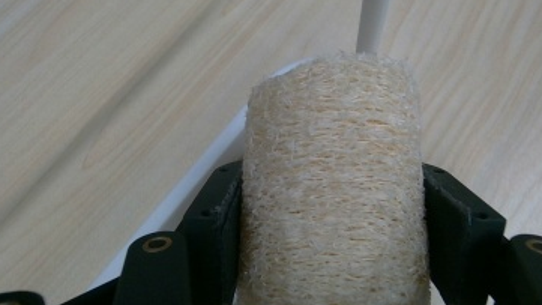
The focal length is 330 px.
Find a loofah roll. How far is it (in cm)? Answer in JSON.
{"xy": [335, 274], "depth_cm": 5.5}
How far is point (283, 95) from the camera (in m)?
0.064
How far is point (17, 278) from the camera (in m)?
0.131
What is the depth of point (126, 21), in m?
0.171
